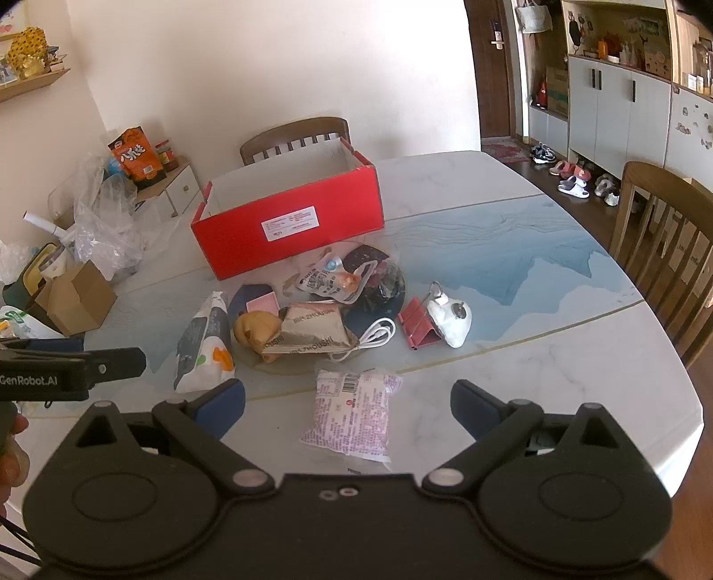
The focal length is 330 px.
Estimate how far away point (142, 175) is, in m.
1.07
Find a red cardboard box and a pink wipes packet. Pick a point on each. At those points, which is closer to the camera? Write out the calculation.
Red cardboard box: at (301, 200), depth ~ 45.0 cm
Pink wipes packet: at (352, 401), depth ~ 25.8 cm
Compare the depths: 25.8 < 45.0
Closer to the camera: pink wipes packet
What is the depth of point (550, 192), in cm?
192.3
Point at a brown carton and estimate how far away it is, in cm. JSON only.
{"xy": [78, 300], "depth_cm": 45.8}
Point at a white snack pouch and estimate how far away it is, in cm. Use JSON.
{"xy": [204, 355], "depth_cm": 30.0}
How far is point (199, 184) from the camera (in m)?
1.34
